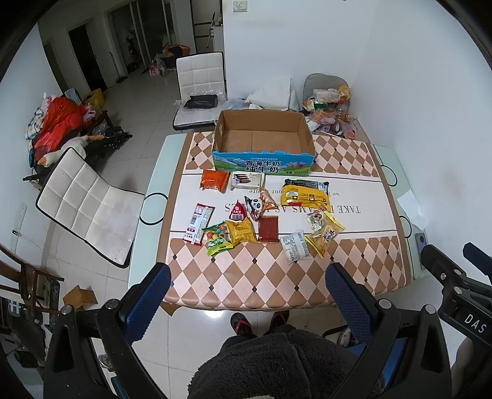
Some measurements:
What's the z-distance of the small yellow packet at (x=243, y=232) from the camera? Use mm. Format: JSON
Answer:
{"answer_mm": 403}
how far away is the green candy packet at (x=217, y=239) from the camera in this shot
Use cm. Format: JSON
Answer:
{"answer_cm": 39.5}
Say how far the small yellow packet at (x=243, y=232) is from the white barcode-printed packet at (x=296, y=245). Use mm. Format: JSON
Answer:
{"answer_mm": 118}
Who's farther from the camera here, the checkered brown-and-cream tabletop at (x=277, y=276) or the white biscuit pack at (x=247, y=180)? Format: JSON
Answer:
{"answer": "white biscuit pack"}
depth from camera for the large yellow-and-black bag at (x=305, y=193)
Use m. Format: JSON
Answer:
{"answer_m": 0.440}
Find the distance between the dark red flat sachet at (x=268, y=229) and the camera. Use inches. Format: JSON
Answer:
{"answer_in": 16.7}
